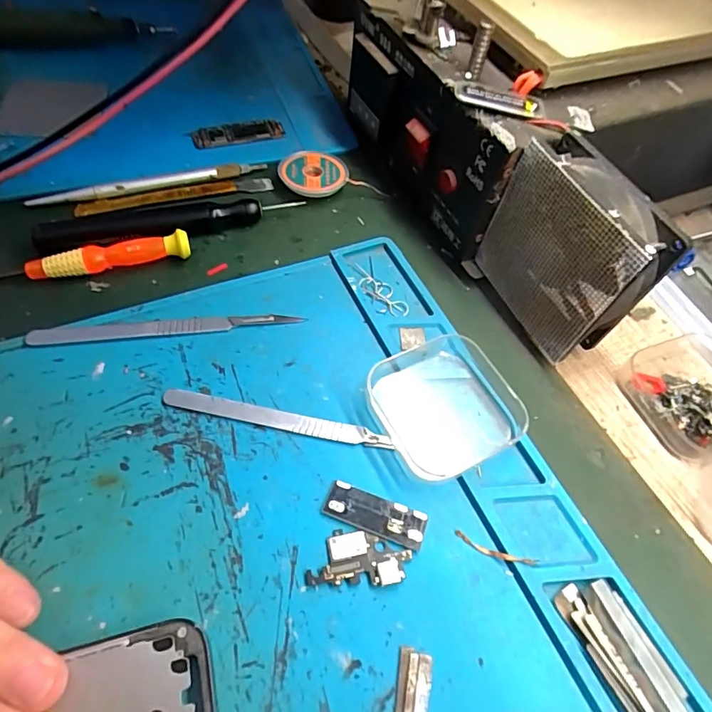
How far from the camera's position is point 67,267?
0.260m

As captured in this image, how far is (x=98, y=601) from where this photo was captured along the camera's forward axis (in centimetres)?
18.1

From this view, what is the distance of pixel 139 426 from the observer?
22.0 centimetres

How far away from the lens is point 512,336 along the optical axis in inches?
10.53

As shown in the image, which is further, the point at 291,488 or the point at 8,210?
the point at 8,210

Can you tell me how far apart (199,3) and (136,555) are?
462 mm

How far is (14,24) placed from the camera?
38.8 centimetres

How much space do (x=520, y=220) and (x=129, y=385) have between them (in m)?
0.209

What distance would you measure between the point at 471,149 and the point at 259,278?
13.1cm

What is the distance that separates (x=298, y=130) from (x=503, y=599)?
1.091ft

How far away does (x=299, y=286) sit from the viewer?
27.2 cm

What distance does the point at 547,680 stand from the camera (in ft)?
0.588

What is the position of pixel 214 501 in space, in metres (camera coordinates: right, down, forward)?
(-0.061, 0.063, 0.205)

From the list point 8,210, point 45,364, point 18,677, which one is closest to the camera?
point 18,677

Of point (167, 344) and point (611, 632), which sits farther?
point (167, 344)

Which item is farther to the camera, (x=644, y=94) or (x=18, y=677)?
(x=644, y=94)

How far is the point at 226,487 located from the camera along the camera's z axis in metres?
0.209

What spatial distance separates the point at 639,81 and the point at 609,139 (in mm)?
48

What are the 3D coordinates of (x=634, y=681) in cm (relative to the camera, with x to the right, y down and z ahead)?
(10.3, 12.0, 17.6)

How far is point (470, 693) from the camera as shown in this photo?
0.175 meters

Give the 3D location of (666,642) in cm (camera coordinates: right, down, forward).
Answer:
(12.1, 11.1, 18.5)

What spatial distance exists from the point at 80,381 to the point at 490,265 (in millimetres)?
222

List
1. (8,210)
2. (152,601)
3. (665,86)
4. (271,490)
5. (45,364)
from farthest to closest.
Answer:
1. (8,210)
2. (665,86)
3. (45,364)
4. (271,490)
5. (152,601)
